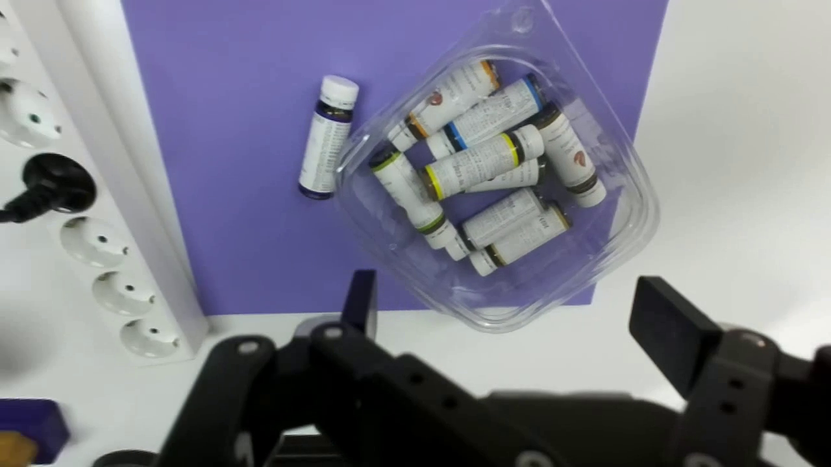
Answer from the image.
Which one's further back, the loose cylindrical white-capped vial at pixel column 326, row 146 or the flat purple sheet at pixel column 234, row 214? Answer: The flat purple sheet
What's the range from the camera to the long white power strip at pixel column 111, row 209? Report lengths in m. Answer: 0.297 m
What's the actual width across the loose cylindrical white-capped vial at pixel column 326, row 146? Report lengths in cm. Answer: 2.3 cm
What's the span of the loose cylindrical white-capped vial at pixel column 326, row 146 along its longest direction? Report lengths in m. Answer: 0.079 m
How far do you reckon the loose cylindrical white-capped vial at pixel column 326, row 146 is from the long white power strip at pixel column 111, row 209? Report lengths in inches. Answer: 5.5 in
